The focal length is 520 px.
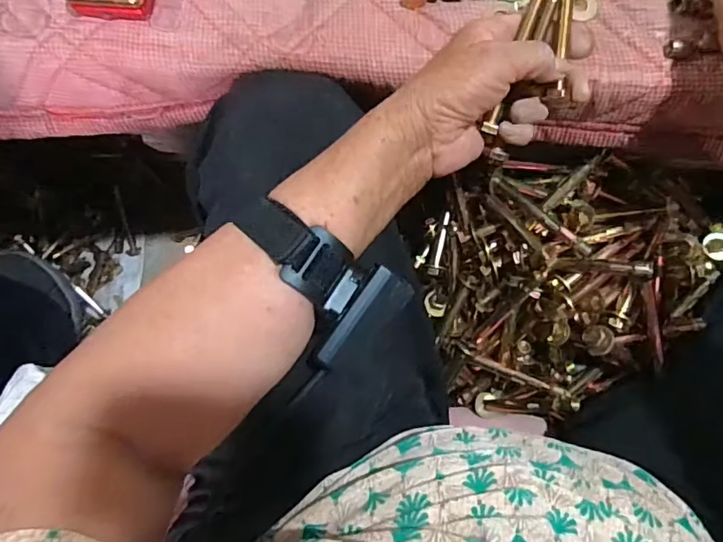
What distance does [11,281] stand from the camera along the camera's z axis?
0.750m

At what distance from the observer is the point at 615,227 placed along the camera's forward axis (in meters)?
0.432

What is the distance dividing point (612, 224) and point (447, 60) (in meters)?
0.235

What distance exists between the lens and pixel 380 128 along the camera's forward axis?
29.1 centimetres

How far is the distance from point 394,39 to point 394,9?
0.024 m

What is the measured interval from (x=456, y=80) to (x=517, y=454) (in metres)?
0.238

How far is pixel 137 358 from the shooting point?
0.857 feet

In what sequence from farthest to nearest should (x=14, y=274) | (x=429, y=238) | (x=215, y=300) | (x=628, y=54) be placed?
(x=14, y=274) → (x=429, y=238) → (x=628, y=54) → (x=215, y=300)

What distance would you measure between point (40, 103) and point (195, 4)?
148 millimetres

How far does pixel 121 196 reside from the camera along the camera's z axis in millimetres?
844

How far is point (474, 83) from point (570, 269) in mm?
231

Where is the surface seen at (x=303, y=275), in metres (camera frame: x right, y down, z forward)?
(-0.029, 0.001, 0.281)

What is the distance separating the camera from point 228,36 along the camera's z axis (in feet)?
1.198

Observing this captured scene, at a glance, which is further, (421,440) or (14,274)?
(14,274)

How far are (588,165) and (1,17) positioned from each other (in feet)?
1.536

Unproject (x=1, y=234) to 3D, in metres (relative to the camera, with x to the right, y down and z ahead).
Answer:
(-0.555, -0.062, 0.859)

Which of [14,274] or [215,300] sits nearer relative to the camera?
[215,300]

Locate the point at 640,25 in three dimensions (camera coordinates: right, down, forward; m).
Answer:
(0.197, -0.174, 0.337)

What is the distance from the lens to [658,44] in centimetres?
33.3

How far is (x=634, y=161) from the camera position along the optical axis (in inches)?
17.83

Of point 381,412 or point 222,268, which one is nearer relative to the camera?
point 222,268

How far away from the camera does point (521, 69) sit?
0.279 metres

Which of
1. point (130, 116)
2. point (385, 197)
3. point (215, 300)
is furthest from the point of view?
point (130, 116)
